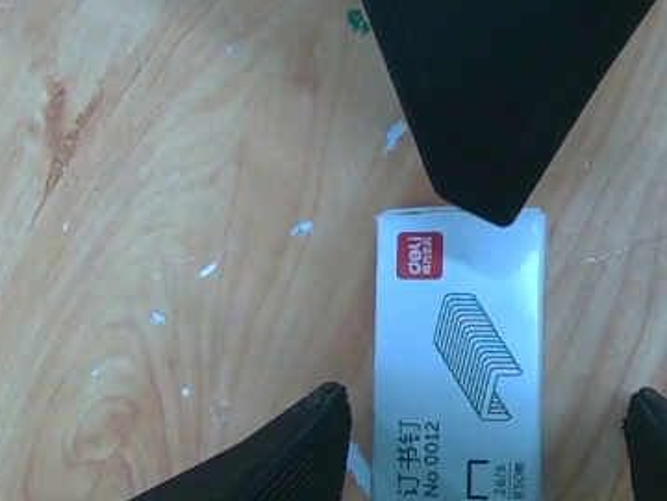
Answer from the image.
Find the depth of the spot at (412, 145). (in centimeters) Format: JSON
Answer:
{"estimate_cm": 16.3}
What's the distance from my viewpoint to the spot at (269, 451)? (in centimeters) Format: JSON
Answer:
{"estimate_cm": 11.0}
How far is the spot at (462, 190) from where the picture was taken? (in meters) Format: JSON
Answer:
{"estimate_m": 0.111}
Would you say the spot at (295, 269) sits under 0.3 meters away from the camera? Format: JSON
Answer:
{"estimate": true}
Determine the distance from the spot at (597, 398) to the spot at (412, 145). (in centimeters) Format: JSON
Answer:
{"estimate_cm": 6.2}
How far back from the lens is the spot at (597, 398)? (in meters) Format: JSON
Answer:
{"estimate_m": 0.146}
